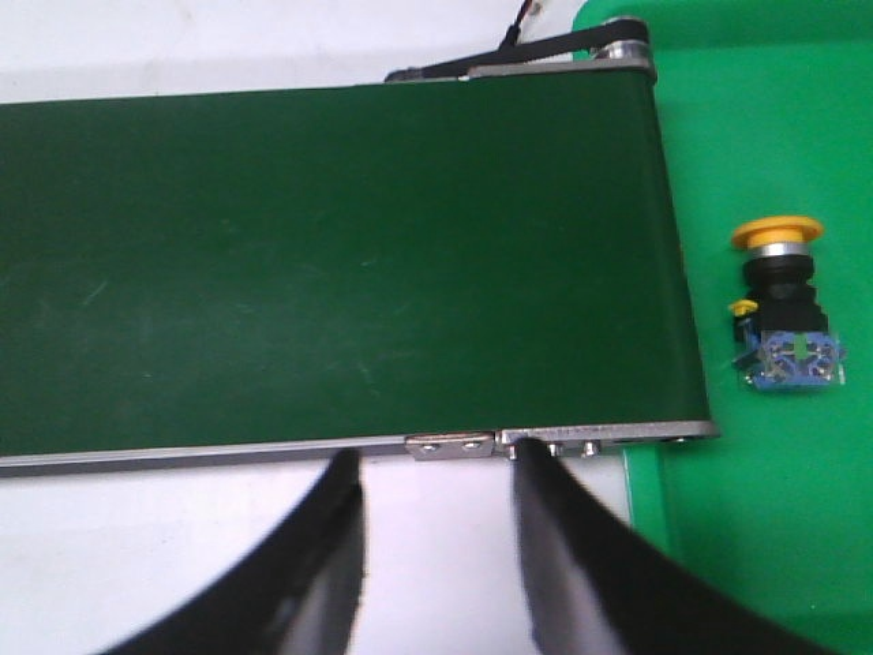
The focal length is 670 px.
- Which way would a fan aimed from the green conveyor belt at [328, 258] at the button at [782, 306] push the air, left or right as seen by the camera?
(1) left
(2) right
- 2
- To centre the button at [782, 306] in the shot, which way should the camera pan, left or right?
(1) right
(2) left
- 1
